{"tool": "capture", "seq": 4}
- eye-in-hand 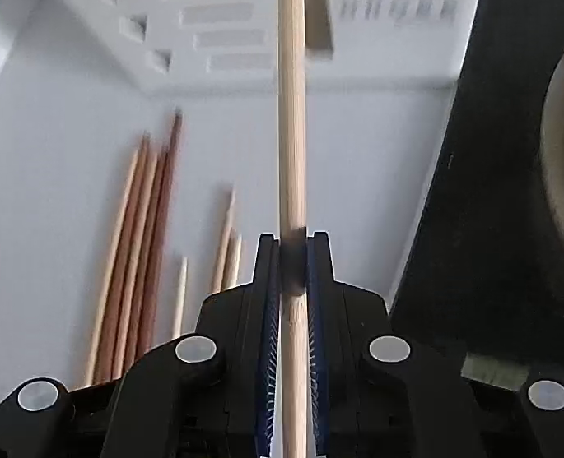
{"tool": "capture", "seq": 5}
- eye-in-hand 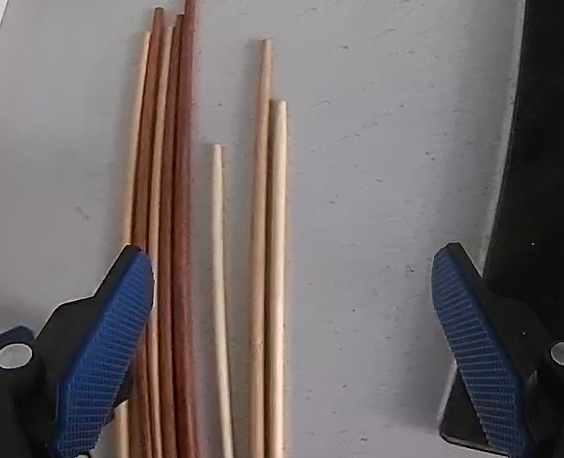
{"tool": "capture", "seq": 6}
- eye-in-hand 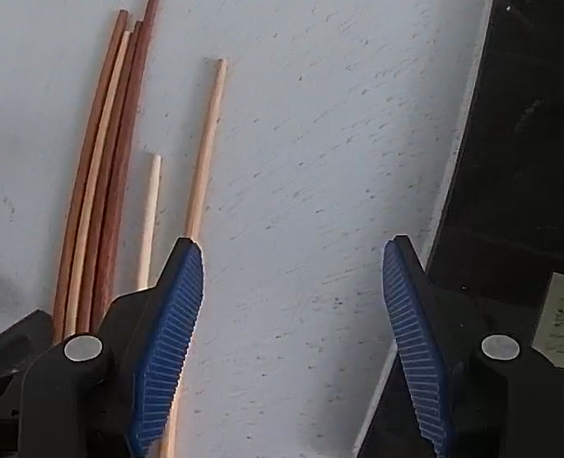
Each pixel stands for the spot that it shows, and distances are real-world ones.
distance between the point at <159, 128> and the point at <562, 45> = 17.8 cm
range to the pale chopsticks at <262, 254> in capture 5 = 21.0 cm
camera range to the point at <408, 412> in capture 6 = 17.3 cm
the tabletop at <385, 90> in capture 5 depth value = 19.1 cm
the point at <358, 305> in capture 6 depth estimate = 18.8 cm
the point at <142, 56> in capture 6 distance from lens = 22.6 cm
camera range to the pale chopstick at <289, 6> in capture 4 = 10.4 cm
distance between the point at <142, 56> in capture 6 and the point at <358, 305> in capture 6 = 15.0 cm
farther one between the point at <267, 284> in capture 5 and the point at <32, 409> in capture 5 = the point at <267, 284> in capture 5
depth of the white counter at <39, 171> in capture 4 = 34.2 cm
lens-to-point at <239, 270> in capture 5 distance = 21.7 cm
